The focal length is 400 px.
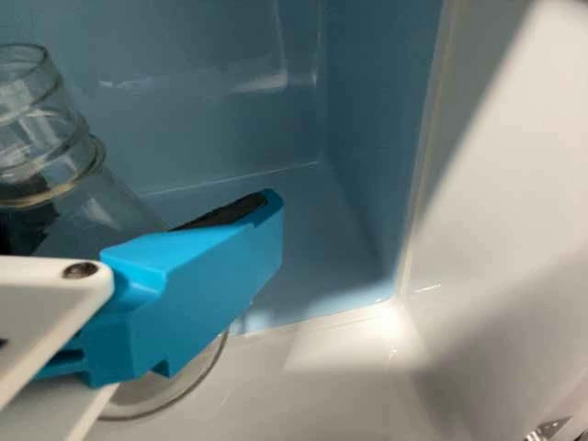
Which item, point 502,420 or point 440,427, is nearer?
point 502,420

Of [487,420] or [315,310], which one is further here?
[315,310]

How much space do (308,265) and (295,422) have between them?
8.0 cm

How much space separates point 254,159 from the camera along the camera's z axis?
26.3cm

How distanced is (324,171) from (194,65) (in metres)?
0.102

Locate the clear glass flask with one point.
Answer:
(55,138)

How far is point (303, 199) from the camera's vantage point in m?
0.253

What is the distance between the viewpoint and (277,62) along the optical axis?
226 mm

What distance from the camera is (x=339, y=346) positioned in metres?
0.196

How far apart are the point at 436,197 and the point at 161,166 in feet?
0.572

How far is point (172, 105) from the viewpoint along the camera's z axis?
0.228 metres

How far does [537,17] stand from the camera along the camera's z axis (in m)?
0.087

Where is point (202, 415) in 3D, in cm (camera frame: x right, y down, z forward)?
(-3.8, 8.5, 17.7)

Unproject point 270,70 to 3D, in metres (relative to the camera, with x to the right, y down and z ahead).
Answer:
(-0.011, -0.086, 0.229)

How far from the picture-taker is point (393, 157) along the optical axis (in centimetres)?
16.6

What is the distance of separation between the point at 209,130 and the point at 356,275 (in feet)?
0.404

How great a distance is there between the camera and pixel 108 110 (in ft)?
0.729

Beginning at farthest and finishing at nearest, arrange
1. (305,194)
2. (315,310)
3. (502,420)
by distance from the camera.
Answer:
(305,194)
(315,310)
(502,420)
